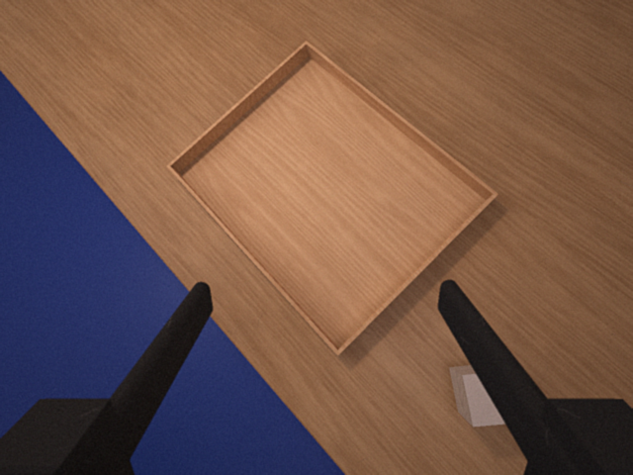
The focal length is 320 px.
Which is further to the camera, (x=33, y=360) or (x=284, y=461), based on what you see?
(x=33, y=360)

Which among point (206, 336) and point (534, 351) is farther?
point (206, 336)

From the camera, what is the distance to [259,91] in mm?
419

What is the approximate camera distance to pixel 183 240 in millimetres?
401

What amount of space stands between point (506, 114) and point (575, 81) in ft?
0.298

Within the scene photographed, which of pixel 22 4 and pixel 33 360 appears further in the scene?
pixel 33 360

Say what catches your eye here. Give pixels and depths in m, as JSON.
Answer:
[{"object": "cube", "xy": [473, 398], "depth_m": 0.289}, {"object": "tray", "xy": [329, 192], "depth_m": 0.390}]

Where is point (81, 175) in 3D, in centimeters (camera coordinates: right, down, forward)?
(-110.6, -29.1, 151.8)

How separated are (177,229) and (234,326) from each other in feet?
0.469

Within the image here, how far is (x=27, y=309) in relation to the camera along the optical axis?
54.98 inches

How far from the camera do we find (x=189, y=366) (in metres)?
1.262

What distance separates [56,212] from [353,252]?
1676mm

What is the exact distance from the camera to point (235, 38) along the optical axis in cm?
46.2

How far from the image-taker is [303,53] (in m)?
0.427

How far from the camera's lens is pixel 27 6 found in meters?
0.526

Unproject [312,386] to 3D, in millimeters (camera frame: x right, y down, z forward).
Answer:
(-5, 160, 346)

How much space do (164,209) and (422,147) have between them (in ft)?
1.088

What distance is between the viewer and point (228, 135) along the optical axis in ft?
1.392
